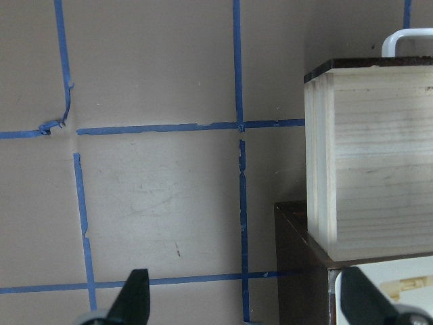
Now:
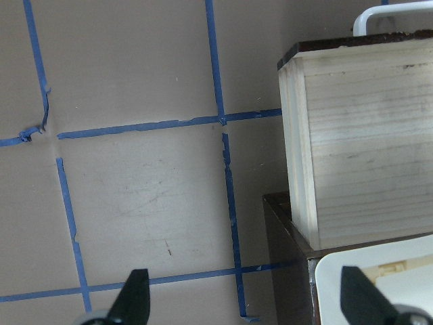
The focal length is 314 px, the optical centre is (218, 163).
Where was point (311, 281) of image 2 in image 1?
[330, 291]
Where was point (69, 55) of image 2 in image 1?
[95, 52]
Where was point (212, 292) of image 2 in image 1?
[218, 295]
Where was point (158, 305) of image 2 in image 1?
[163, 306]
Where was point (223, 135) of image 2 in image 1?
[240, 141]
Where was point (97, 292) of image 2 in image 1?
[104, 289]
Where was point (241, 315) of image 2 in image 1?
[245, 320]
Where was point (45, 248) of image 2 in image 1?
[55, 242]
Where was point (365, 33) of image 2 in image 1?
[394, 54]
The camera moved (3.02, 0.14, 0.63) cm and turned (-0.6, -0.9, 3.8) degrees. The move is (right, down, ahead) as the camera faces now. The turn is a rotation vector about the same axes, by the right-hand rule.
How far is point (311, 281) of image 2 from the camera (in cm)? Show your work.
Same point in image 1: (330, 291)
Lens distortion: small
Corrected for the turn = (330, 291) rotated by (0.6, 0.9, -3.8) degrees = (343, 280)
Parallax in x = 343 − 311 = 32 px
Pixels from centre = 343 − 218 = 125 px
Depth = (focal length × move right − pixels from centre × move ahead) / parallax = (314 × 3.02 − 125 × 0.63) / 32 = (948.28 − 78.75) / 32 = 869.53 / 32 = 27.2 cm
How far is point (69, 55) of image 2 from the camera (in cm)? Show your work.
Same point in image 1: (95, 52)
Lens distortion: small
Corrected for the turn = (95, 52) rotated by (0.6, 0.9, -3.8) degrees = (93, 57)
Parallax in x = 93 − 69 = 24 px
Pixels from centre = 93 − 218 = -125 px
Depth = (focal length × move right − pixels from centre × move ahead) / parallax = (314 × 3.02 − (-125) × 0.63) / 24 = (948.28 − (-78.75)) / 24 = 1027.03 / 24 = 42.8 cm
